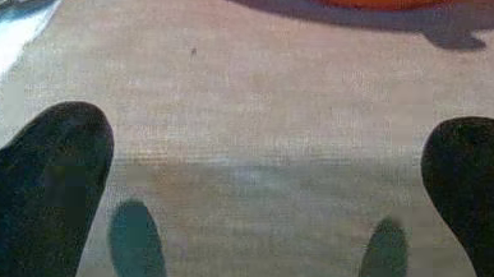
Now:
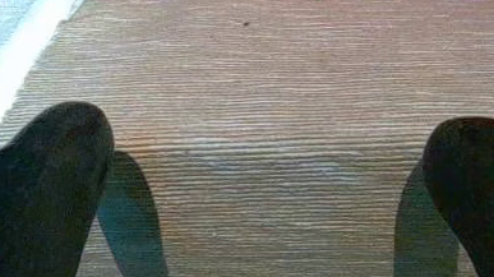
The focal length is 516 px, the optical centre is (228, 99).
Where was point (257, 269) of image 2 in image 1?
[196, 268]
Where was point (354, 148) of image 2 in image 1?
[278, 158]
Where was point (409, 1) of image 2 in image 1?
[338, 34]
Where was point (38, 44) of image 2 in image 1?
[3, 63]
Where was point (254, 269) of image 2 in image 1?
[194, 268]
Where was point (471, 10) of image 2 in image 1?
[390, 43]
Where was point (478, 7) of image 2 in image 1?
[396, 40]
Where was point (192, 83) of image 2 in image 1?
[142, 101]
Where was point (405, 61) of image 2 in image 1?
[329, 86]
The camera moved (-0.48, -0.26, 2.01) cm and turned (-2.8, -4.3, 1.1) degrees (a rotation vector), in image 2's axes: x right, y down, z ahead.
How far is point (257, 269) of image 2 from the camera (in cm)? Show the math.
In image 1: (196, 268)
Lens distortion: small
With the camera's turn undone = (196, 268) rotated by (2.8, 4.3, -1.1) degrees = (238, 240)
Disparity in y = 240 - 269 = -29 px
Pixels from centre = 240 - 99 = 141 px
Depth = (focal length * move down - pixels from centre * move ahead) / disparity = (516 * (-0.26) - 141 * 2.01) / (-29) = (-134.16 - 283.41) / (-29) = -417.57 / (-29) = 14.4 cm
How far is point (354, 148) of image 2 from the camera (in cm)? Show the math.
In image 1: (278, 158)
Lens distortion: small
With the camera's turn undone = (278, 158) rotated by (2.8, 4.3, -1.1) degrees = (318, 132)
Disparity in x = 318 - 354 = -36 px
Pixels from centre = 318 - 228 = 90 px
Depth = (focal length * move right - pixels from centre * move ahead) / disparity = (516 * (-0.48) - 90 * 2.01) / (-36) = (-247.68 - 180.9) / (-36) = -428.58 / (-36) = 11.9 cm
